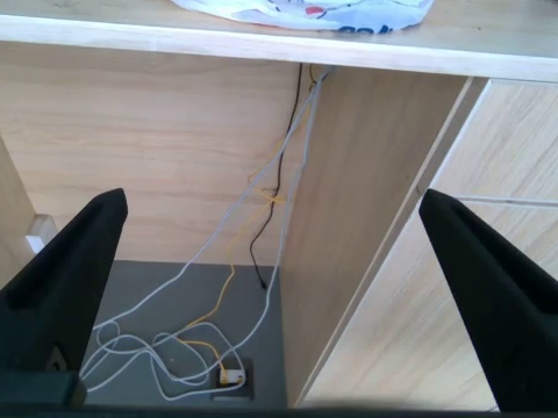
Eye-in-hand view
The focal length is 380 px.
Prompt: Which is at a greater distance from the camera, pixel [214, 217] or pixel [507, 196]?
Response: Of the pair pixel [214, 217] and pixel [507, 196], the one farther out is pixel [214, 217].

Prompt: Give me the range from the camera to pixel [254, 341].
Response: Seen from the camera, pixel [254, 341] lies at a depth of 103.8 centimeters.

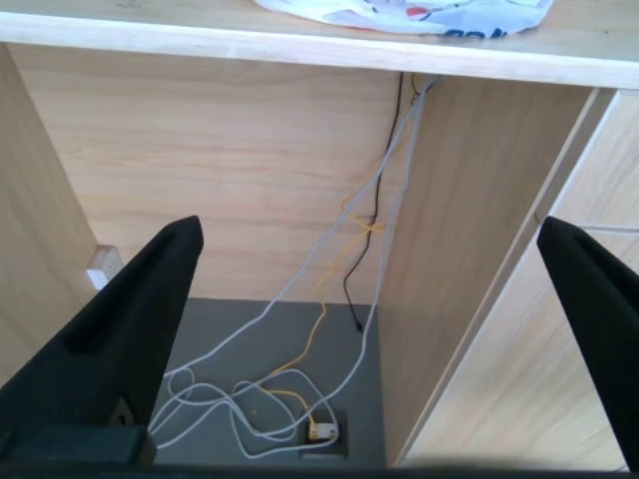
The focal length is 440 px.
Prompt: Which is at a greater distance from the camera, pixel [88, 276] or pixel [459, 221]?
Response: Of the pair pixel [88, 276] and pixel [459, 221], the one farther out is pixel [88, 276].

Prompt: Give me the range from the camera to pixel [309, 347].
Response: Seen from the camera, pixel [309, 347] lies at a depth of 110.1 centimeters.

